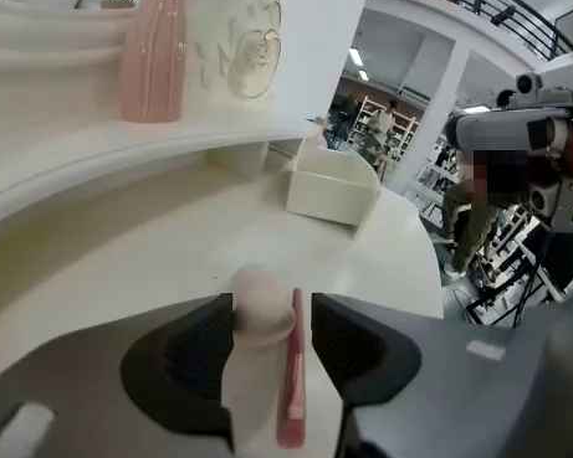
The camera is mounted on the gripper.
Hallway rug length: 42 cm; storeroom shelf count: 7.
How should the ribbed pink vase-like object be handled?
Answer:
Grip it gently around its sides and keep it upright, as it could break if it tips over.
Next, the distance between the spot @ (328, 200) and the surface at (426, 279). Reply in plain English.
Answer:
I get 6.7 inches.
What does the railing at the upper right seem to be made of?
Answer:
It seems to be made of dark metal.
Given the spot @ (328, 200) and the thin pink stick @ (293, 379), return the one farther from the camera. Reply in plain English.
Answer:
The spot @ (328, 200) is farther.
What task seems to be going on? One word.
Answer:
Grasping
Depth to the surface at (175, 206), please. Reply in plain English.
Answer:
I'd estimate 7.1 inches.
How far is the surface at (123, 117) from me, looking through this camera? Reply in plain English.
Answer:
The surface at (123, 117) sits about 4.0 inches away.
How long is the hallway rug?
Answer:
42 cm
